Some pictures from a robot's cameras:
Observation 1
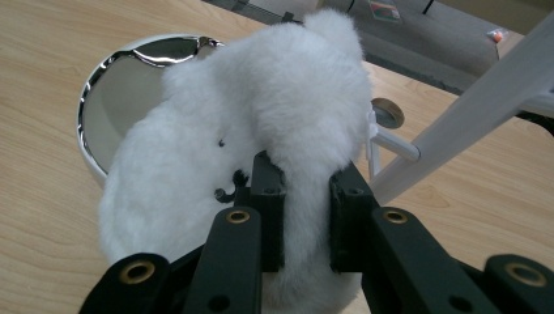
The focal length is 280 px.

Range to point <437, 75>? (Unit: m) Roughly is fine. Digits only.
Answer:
1.49
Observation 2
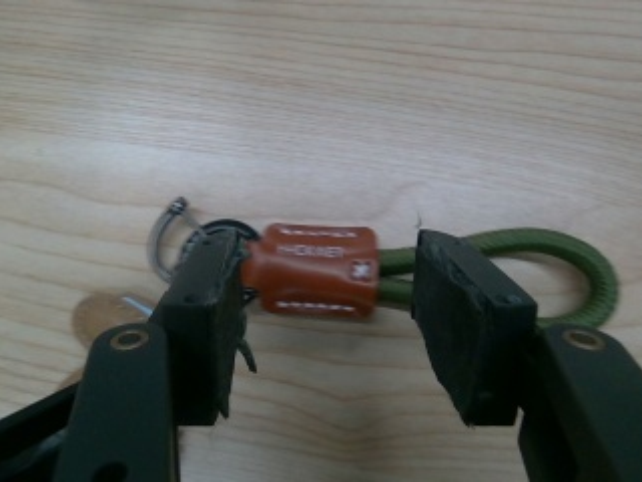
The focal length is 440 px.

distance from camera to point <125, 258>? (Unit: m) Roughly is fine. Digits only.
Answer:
0.13
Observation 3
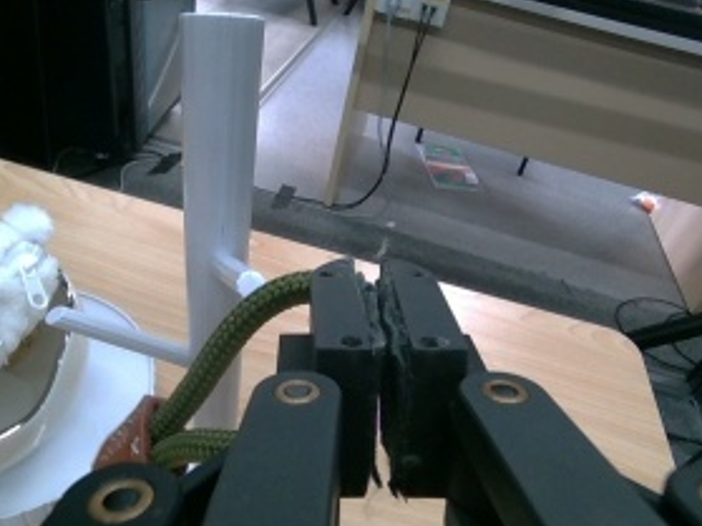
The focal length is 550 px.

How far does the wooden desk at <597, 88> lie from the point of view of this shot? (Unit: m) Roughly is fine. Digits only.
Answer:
1.37
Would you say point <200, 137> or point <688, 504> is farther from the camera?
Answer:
point <200, 137>
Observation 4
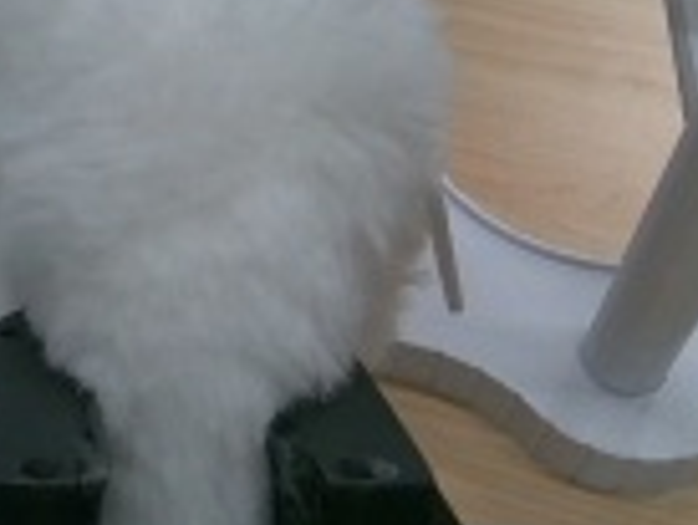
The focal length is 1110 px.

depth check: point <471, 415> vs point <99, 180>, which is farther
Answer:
point <471, 415>
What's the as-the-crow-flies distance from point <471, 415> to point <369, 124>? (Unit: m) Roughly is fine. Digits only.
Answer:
0.19
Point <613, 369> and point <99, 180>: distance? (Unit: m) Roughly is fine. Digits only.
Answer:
0.20
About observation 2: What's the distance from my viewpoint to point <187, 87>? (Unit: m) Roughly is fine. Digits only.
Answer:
0.14
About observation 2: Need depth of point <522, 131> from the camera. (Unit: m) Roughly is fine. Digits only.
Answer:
0.14
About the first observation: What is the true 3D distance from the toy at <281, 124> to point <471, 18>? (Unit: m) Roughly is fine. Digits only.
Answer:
2.38
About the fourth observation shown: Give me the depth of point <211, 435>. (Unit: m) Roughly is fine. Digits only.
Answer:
0.09
